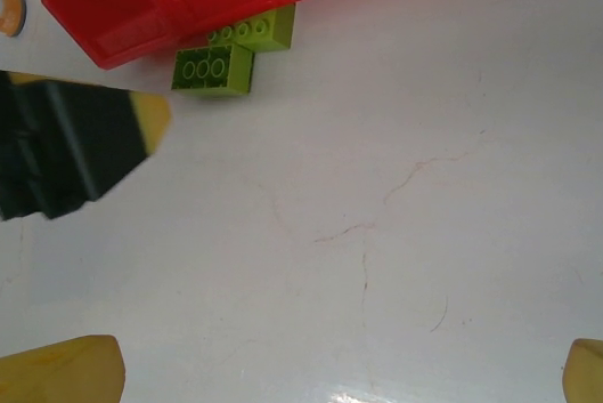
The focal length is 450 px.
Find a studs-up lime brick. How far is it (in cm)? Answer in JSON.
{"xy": [209, 70], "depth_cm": 31.7}
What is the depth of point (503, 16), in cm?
22.8
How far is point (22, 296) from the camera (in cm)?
50.7
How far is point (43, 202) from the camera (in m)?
0.210
